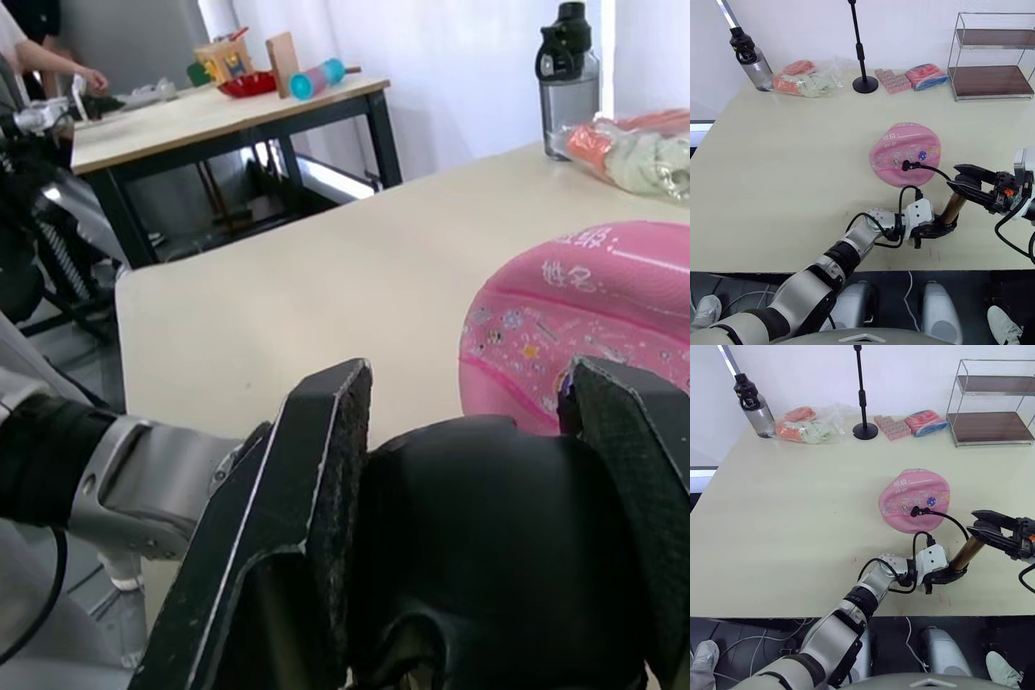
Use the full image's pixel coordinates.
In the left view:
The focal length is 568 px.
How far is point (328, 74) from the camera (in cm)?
145.8
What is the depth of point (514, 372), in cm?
28.1
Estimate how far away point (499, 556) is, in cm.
6.5
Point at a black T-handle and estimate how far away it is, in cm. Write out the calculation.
Location: (468, 539)
Endpoints: (357, 553), (635, 553)
Apparent size = 635 - 357 = 278 px
Actual size ≈ 3.4 cm
Depth = focal length · actual size / apparent size = 568 · 3.4 / 278 = 6.9 cm
